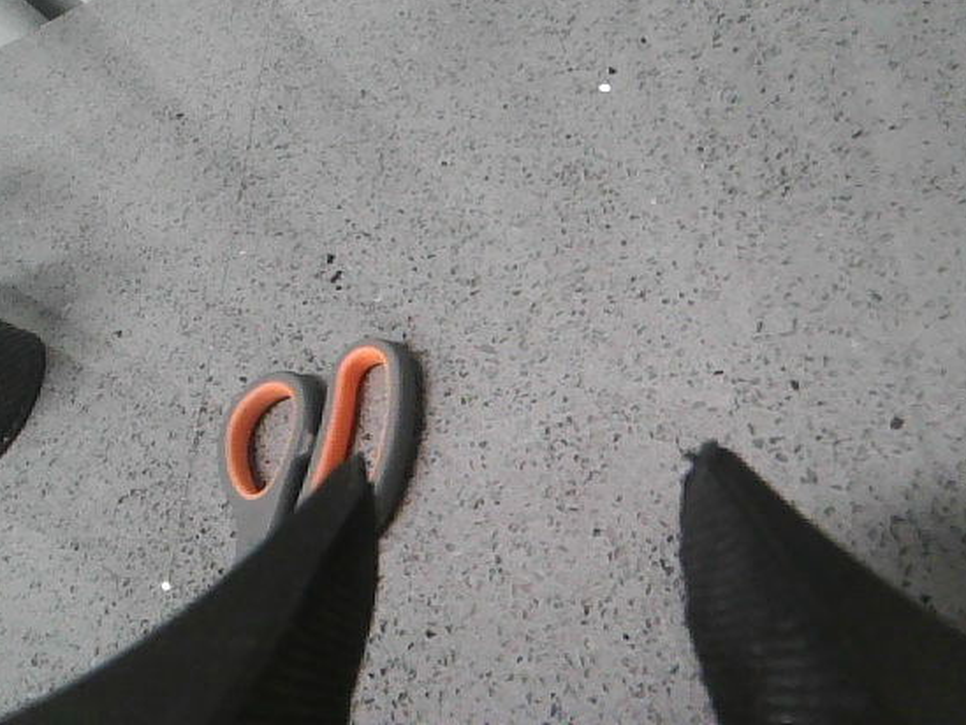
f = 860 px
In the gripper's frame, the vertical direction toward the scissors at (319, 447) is down.
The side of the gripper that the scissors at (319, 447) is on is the left.
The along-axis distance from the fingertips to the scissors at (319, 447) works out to 6in.
